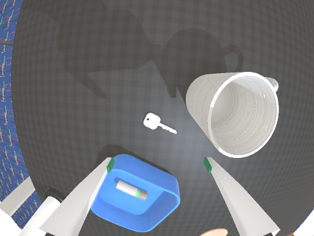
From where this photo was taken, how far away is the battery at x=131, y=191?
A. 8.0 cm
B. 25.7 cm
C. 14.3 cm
B
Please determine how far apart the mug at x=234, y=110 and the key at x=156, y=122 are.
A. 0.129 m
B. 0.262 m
A
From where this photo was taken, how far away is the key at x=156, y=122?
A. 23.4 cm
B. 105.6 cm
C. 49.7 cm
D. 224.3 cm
A
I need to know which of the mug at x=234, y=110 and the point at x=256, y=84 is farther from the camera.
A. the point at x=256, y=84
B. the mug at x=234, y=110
B
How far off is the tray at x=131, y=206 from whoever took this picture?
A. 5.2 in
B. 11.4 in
B
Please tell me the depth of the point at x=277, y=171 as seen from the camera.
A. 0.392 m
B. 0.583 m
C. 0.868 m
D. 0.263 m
D
